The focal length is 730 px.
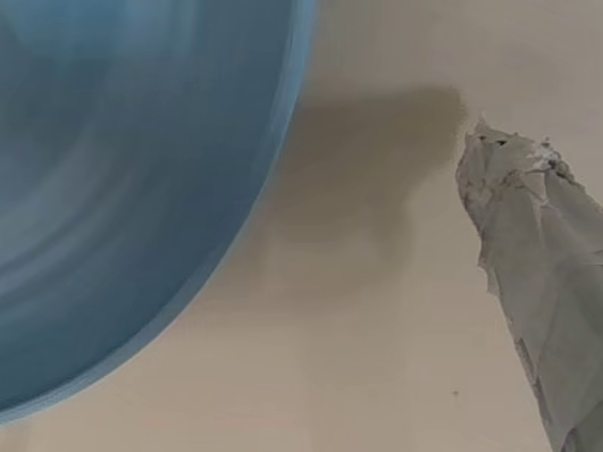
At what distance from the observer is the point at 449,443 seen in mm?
171

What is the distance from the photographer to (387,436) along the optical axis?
0.561 feet

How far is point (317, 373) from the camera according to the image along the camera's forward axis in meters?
0.163

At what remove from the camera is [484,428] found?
6.64 inches

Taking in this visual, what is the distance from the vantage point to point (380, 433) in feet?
0.559

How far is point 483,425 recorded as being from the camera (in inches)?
6.61

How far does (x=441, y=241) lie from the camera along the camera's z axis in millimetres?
147

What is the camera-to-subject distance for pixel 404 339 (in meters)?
0.158
